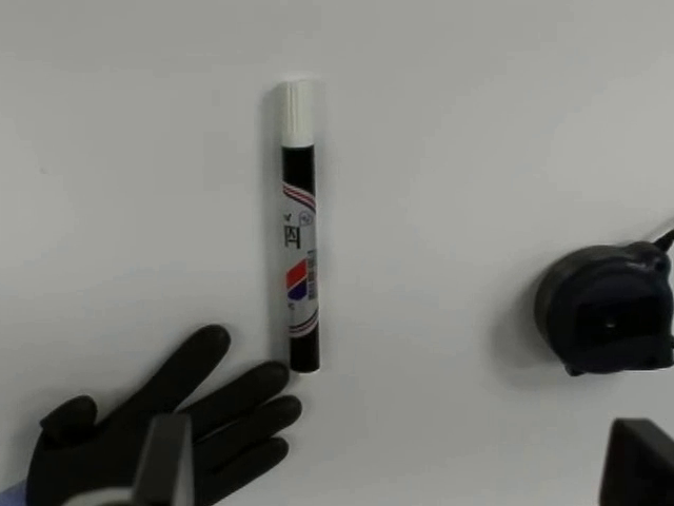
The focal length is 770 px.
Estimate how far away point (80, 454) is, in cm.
41.9
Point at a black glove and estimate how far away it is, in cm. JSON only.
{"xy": [87, 452], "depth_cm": 41.9}
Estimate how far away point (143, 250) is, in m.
0.390
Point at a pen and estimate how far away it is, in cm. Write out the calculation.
Pixel: (298, 99)
Edge pixels: (295, 81), (302, 372)
Span in pixels = √((302 − 295)² + (372 − 81)²) = 291 px
Physical span ≈ 14.4 cm
Depth = focal length × physical span ÷ span in pixels = 770 × 14.4 ÷ 291 = 38.1 cm
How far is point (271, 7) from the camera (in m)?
0.342
